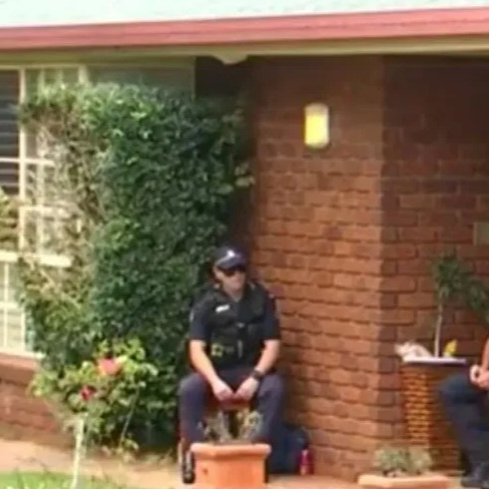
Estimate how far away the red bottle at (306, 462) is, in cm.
1528.1
